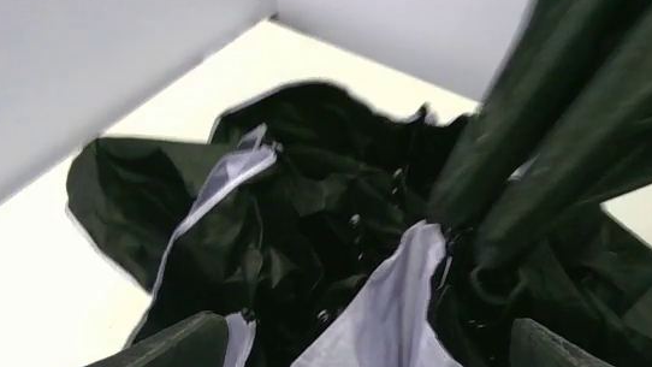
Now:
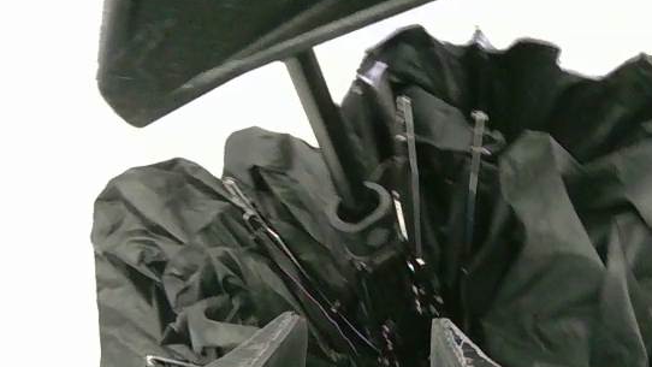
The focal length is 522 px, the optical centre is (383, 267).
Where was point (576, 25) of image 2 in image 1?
hidden
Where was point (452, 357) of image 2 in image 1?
on the gripper
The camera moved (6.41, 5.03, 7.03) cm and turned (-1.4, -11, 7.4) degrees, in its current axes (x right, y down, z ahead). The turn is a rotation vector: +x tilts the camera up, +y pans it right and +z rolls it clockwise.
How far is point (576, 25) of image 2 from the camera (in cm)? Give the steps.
Match in image 1: hidden, so can't triangulate
Estimated depth ≈ 59.2 cm
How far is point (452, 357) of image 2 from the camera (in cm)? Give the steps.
Match in image 1: it moves with the camera, so can't triangulate
Estimated depth ≈ 10.8 cm
